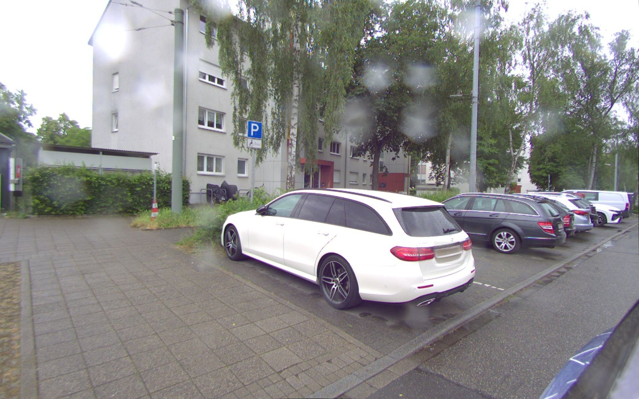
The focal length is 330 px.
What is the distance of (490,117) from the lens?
19015 millimetres

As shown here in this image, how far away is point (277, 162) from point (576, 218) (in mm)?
16016

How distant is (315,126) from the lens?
1547 cm

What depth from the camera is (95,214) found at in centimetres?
1165

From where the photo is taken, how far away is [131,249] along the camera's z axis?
6.64 meters

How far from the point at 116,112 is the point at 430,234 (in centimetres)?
2439

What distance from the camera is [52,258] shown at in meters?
5.76

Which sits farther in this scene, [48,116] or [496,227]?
[48,116]

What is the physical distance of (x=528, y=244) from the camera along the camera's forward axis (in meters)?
8.10

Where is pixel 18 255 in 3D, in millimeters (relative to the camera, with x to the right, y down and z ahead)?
(-5311, 1029, 5915)

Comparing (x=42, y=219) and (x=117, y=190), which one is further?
(x=117, y=190)

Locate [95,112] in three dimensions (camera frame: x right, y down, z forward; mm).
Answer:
(-15872, -5765, 23901)

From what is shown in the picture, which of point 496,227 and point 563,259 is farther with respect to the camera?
point 496,227

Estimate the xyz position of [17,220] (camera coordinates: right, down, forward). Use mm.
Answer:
(-8877, 714, 9833)

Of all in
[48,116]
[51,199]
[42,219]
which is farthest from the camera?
[48,116]

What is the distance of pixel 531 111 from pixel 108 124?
104 ft

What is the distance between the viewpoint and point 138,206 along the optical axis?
12.5 metres

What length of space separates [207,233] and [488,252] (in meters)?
6.69

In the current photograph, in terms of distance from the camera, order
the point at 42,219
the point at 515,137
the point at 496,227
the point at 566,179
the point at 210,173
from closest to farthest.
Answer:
the point at 496,227 → the point at 42,219 → the point at 210,173 → the point at 515,137 → the point at 566,179

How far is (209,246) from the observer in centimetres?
716

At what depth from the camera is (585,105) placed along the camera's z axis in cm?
3150

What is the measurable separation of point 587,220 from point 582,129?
88.1 feet

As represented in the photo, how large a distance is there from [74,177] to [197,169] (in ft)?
27.1
